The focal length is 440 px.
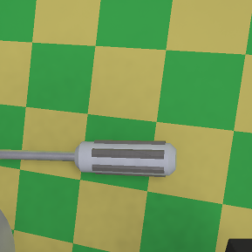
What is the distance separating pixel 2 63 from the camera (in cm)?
25.0

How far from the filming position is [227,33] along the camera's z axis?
230mm

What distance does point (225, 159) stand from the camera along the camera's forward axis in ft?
0.761

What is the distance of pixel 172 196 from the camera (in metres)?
0.237

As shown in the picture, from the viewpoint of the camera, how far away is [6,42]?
25.0 centimetres

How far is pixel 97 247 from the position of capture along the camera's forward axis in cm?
24.4

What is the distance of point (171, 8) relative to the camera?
234mm

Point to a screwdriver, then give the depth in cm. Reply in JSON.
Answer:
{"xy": [104, 157], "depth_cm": 22.5}

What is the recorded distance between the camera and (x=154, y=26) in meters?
0.235
